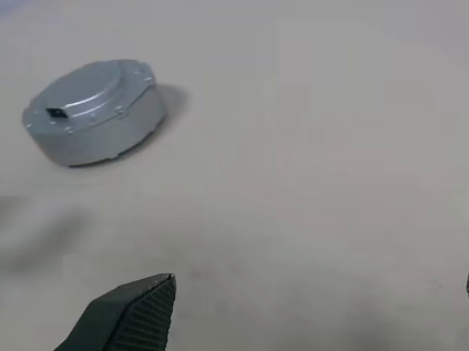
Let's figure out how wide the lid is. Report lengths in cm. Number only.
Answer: 8.9
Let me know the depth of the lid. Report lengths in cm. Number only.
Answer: 28.5
